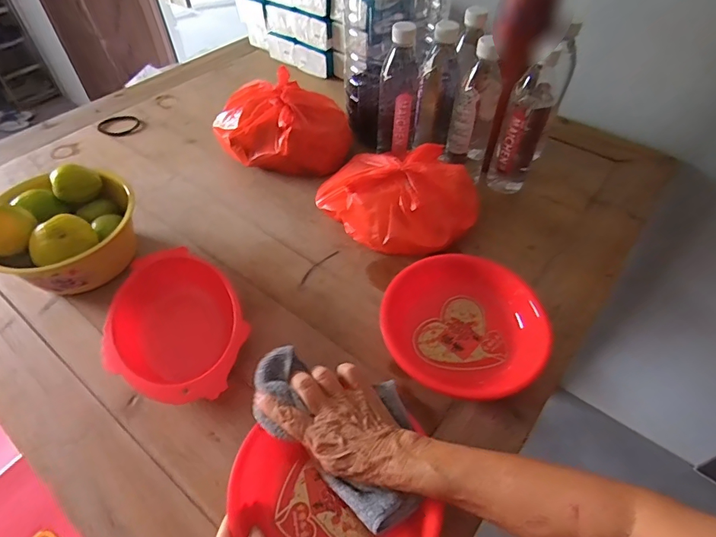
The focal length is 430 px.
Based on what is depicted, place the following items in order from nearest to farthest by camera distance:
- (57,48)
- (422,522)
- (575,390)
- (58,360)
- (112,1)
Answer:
(422,522), (58,360), (575,390), (112,1), (57,48)

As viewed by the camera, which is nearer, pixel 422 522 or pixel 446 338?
pixel 422 522

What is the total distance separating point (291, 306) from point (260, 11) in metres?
0.734

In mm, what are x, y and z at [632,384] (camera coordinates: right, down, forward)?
(834, 352, 1305)

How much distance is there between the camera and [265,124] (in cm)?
67.7

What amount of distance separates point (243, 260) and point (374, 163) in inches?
9.25

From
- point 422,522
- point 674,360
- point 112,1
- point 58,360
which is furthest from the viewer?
point 112,1

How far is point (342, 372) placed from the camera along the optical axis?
1.442 ft

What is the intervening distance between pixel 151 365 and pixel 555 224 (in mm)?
619

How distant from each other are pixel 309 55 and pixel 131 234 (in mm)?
559

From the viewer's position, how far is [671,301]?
1.071m

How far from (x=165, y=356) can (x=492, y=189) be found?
21.37 inches

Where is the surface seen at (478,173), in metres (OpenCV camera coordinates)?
(0.195, -0.155, 0.697)

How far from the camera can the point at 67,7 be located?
175.0cm

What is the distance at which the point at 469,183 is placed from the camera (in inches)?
23.66

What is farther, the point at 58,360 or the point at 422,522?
the point at 58,360

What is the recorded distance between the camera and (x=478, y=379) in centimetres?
48.2

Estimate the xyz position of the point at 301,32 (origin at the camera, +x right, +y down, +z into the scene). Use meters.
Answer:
(-0.117, -0.492, 0.895)

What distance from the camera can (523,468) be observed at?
336 millimetres

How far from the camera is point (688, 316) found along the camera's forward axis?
106.6 cm

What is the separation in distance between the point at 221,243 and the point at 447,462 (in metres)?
0.429

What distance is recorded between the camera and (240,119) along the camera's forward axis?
2.292ft
